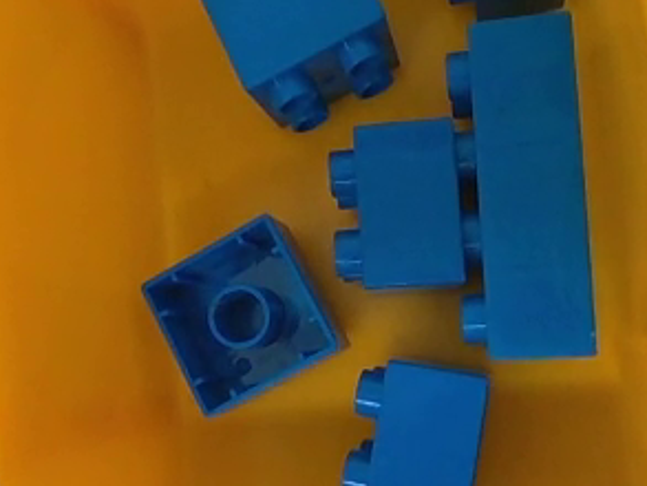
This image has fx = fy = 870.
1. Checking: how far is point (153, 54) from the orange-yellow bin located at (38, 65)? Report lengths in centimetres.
Around 5.5 cm.
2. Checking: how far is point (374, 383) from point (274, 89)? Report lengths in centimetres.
Around 6.2 cm.
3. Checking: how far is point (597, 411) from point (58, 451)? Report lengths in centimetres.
Around 11.0 cm.
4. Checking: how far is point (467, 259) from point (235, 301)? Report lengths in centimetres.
Around 4.8 cm.
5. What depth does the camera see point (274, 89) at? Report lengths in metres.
Around 0.176 m.
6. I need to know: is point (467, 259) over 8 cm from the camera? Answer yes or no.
Yes.
